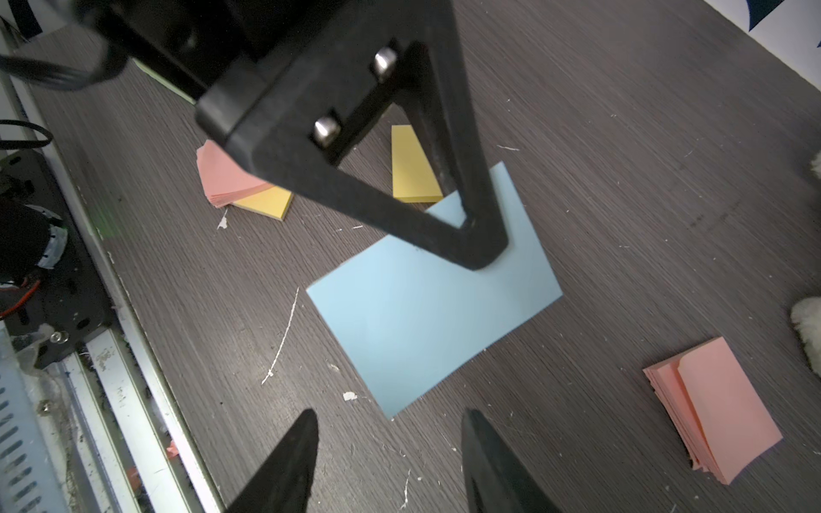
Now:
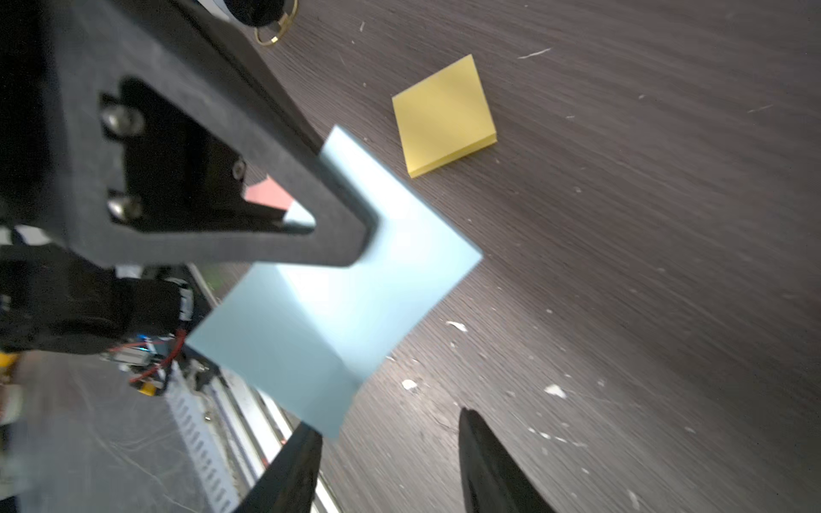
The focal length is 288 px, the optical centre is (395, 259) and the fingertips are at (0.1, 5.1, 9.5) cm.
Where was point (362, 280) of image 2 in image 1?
[471, 289]
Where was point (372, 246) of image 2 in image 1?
[497, 261]
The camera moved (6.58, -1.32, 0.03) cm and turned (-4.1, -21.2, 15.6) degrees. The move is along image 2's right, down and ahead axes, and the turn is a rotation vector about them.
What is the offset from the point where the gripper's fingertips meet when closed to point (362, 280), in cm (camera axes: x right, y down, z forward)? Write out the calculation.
In image 1: (471, 289)
Lens distortion: small
With the camera's turn undone = (471, 289) rotated by (4.1, 21.2, -15.6) degrees = (606, 230)
Parallax in x = 606 − 362 = 244 px
Pixels from centre = 606 − 395 = 211 px
Depth = (focal length × move right − pixels from centre × move ahead) / parallax = (288 × 6.58 − 211 × 0.03) / 244 = (1895.04 − 6.33) / 244 = 1888.71 / 244 = 7.7 cm
Right of the camera = (x − centre x) × depth / focal length = (362 − 395) × 7.7 / 288 = -0.9 cm
Down from the camera = (y − centre y) × depth / focal length = (280 − 259) × 7.7 / 288 = 0.6 cm
Offset = (right, down, depth) − fingertips = (-0.9, 0.6, 7.7) − (0.1, 5.1, 9.5) = (-1.0, -4.5, -1.8) cm
Between the fingers? no
